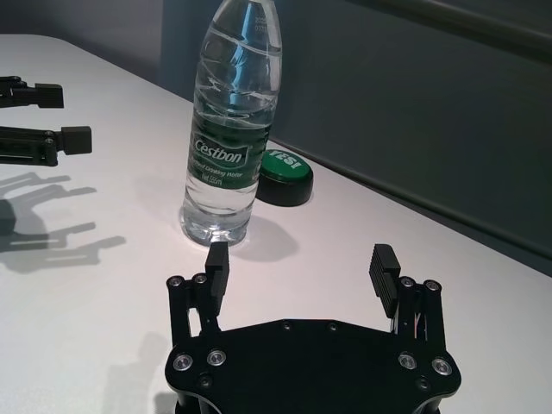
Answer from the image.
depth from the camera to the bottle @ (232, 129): 23.2 cm
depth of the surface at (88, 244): 26.9 cm
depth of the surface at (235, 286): 27.0 cm
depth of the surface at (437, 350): 10.4 cm
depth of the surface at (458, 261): 37.2 cm
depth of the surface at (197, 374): 9.6 cm
